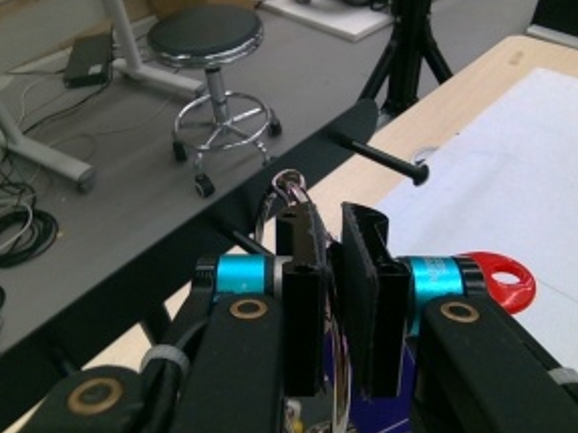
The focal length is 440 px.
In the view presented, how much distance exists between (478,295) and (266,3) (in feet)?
8.525

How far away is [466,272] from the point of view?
0.085 metres

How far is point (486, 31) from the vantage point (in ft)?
6.644

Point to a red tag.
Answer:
(498,280)

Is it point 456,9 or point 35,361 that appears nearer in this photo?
point 35,361

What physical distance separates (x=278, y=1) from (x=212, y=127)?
116.1 centimetres

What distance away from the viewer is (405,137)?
0.510m

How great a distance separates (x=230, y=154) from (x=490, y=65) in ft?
3.455

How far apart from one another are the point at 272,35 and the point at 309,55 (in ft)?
0.957

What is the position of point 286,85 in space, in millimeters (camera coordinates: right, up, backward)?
(-9, 555, -1859)

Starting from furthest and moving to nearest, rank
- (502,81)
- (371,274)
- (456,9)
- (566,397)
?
(456,9), (502,81), (371,274), (566,397)

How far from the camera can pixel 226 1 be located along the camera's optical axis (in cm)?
203.6

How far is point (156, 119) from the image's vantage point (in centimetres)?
173.1

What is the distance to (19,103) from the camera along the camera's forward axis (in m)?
1.890

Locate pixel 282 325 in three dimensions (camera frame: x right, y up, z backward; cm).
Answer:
(-0.1, -1.7, -6.8)

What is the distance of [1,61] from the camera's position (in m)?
1.432

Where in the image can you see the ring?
(286, 194)

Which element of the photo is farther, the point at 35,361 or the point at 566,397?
the point at 35,361

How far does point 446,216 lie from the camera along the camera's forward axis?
401 millimetres
